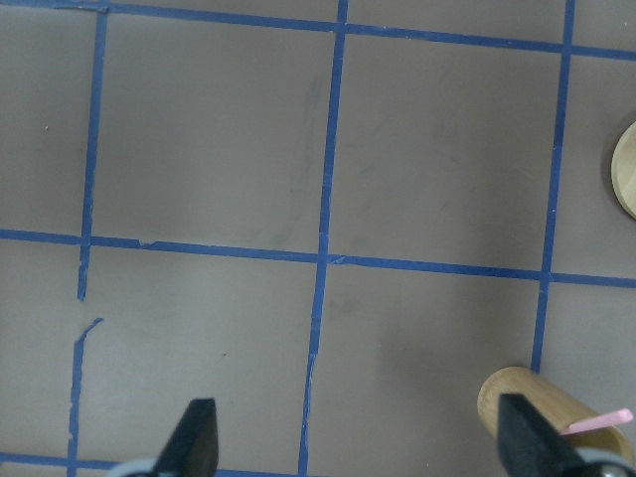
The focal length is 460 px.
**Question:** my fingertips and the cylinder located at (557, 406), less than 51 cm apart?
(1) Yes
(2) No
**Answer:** 1

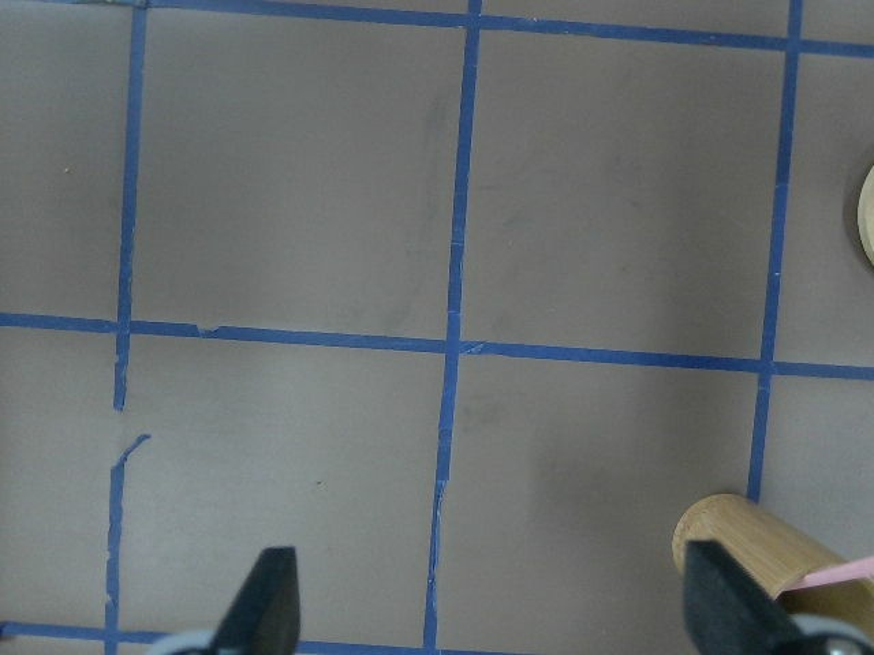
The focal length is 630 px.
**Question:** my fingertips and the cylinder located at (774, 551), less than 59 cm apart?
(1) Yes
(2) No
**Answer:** 1

